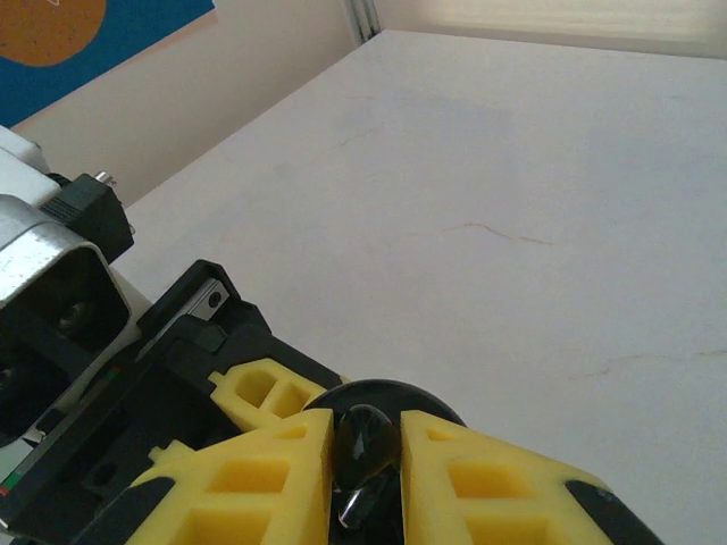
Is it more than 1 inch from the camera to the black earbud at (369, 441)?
yes
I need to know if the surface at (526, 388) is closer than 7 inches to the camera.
no
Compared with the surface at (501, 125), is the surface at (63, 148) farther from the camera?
yes
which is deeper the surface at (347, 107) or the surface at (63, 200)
The surface at (347, 107) is further away.
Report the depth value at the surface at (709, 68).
Roughly 16.4 inches from the viewpoint.
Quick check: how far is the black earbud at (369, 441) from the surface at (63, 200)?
They're about 3.4 inches apart.
